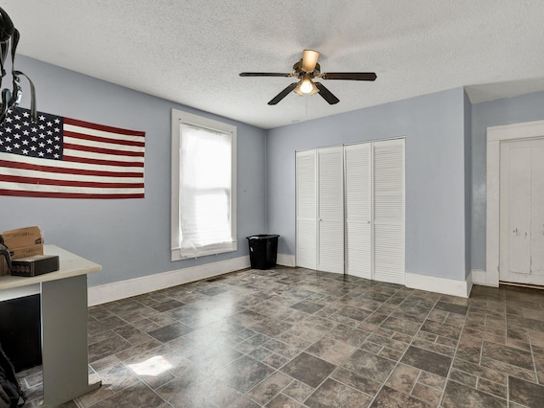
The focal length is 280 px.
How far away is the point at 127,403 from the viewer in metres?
1.88

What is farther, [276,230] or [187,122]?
[276,230]

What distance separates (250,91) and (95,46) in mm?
1785

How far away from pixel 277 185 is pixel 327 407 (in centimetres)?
438

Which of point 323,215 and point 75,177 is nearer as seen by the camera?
point 75,177

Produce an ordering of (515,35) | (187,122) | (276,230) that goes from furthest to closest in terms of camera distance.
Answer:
(276,230) → (187,122) → (515,35)

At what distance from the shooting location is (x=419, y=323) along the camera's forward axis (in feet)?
9.50

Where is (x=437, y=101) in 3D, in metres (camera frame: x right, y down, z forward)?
(2.34, -1.45, 3.86)

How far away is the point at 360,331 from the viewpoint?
8.98ft

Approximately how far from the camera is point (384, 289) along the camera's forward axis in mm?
3994

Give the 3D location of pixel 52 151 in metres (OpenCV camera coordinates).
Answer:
(-2.46, -0.59, 3.28)

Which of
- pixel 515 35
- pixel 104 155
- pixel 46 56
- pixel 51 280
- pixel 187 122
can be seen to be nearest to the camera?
pixel 51 280

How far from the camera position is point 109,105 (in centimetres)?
373

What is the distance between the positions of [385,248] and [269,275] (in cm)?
198

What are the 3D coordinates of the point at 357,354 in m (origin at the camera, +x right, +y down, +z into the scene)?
(0.73, 1.27, 2.34)

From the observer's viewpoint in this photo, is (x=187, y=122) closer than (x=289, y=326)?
No

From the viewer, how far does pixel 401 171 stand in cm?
422

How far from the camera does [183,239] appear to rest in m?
4.48

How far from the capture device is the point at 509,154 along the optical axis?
13.4 feet

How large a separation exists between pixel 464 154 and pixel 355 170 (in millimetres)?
1565

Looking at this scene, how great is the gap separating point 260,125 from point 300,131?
2.74 feet

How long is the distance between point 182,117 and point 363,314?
3804 millimetres

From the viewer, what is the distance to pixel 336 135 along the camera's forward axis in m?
4.93
